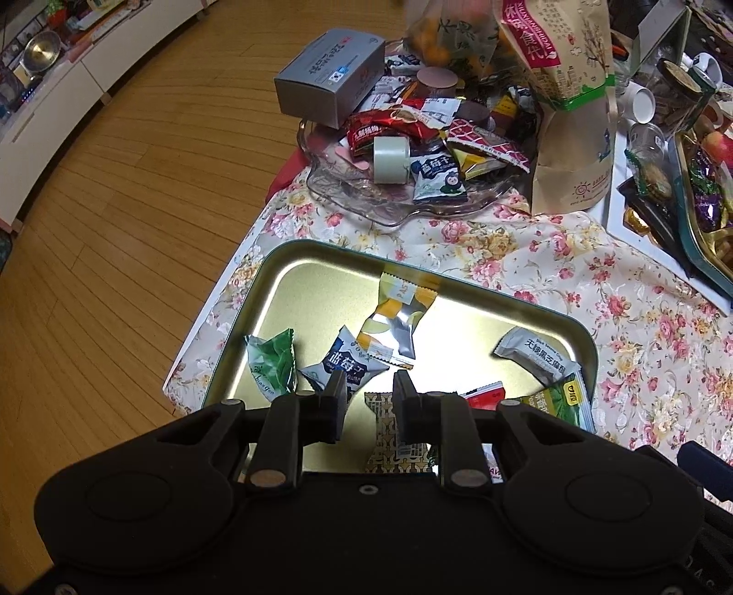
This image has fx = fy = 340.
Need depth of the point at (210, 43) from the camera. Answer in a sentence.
The photo places the point at (210, 43) at a depth of 1.043 m.
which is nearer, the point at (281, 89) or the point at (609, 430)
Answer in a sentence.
Of the point at (281, 89) and the point at (609, 430), the one in front from the camera's view is the point at (609, 430).
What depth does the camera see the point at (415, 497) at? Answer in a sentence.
From the viewpoint of this photo, the point at (415, 497) is 0.058 m away.
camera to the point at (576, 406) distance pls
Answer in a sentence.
Seen from the camera, the point at (576, 406) lies at a depth of 0.221 m.
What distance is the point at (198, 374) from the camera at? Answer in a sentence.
The scene depth at the point at (198, 374) is 0.285 m.
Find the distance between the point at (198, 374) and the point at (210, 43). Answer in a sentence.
The real-world distance between the point at (198, 374) and the point at (210, 43) is approximately 1.489 m.
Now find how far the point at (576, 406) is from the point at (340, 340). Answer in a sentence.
The real-world distance between the point at (340, 340) and the point at (576, 406) is approximately 0.196 m.
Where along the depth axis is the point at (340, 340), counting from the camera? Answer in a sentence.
The camera is separated from the point at (340, 340) by 0.265 m.
